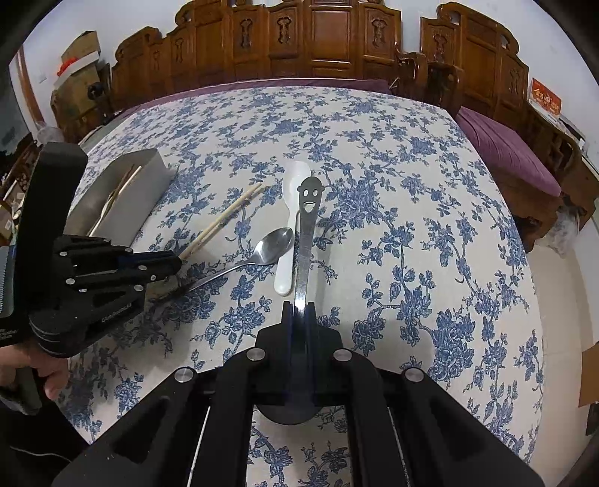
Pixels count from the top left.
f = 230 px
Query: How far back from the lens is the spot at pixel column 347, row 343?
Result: 16.2cm.
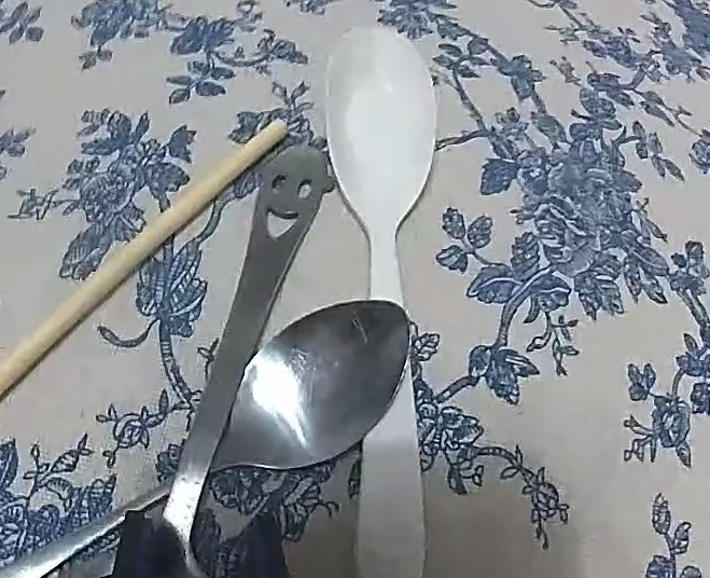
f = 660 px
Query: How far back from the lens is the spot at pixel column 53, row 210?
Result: 16.2cm.
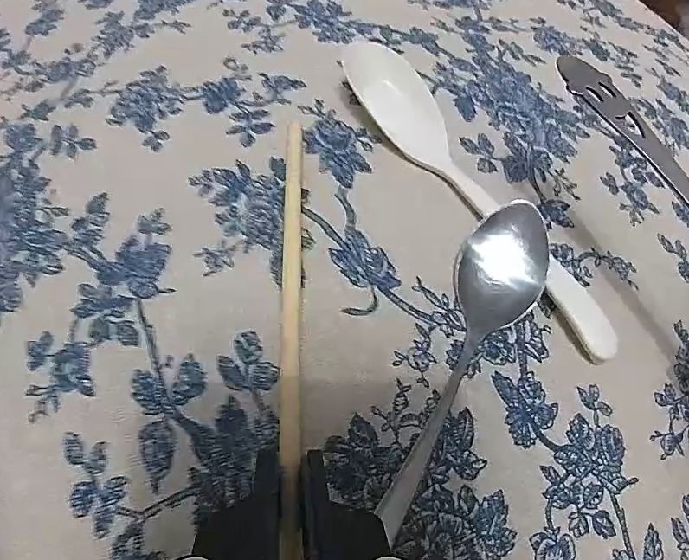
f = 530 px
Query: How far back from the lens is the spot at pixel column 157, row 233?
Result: 17.3cm.
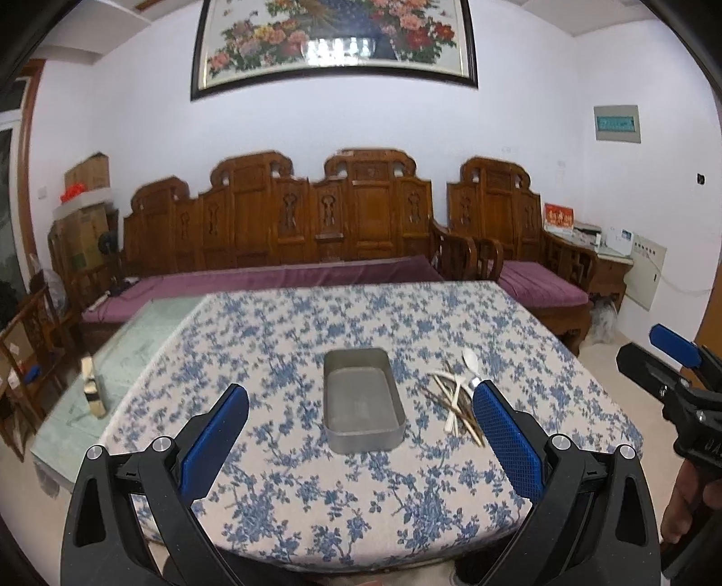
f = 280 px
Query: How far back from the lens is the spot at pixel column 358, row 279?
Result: 128.8cm.
